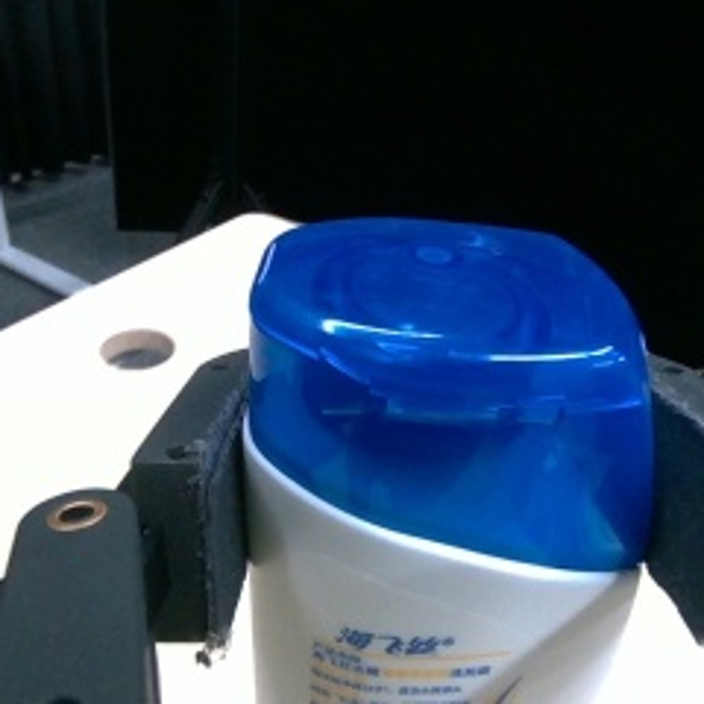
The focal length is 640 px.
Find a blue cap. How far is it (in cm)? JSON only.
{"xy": [447, 412], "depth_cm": 6.8}
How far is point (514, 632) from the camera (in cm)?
7.5
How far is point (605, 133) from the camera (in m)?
1.10
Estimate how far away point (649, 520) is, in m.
0.08
